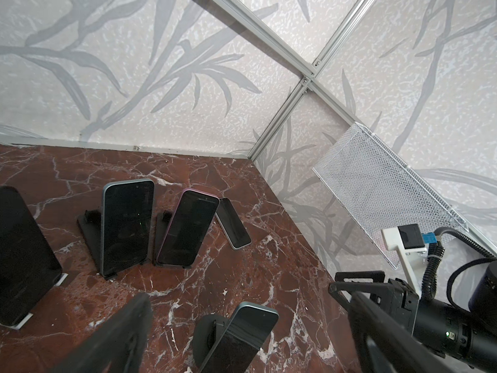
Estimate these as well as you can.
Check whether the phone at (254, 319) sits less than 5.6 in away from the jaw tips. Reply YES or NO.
NO
